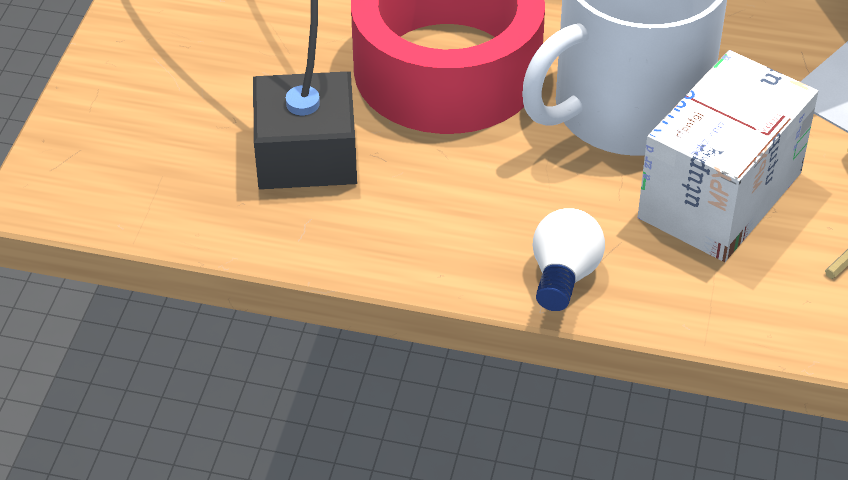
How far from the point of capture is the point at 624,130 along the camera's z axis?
969mm

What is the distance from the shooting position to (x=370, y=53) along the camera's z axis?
97.8cm

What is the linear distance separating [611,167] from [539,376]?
3.193 feet

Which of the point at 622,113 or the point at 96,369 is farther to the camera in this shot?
the point at 96,369

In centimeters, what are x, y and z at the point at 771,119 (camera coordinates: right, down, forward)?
(17.3, -6.0, 91.3)

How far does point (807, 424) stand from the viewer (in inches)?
74.32

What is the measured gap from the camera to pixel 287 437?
1.880m

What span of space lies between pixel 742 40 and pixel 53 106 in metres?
0.390

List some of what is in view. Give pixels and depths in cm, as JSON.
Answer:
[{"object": "mug", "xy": [623, 66], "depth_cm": 93.7}]

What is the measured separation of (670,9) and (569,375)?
0.965 metres

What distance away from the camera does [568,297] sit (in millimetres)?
890

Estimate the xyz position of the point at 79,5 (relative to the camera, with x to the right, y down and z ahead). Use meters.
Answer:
(-0.441, -0.300, 2.341)

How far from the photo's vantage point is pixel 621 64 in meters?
0.937

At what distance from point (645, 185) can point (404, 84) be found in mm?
142

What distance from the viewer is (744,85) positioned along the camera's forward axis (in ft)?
3.049

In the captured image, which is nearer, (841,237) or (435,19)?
(841,237)

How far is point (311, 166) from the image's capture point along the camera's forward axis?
0.954 metres

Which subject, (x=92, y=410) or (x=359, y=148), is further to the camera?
(x=92, y=410)
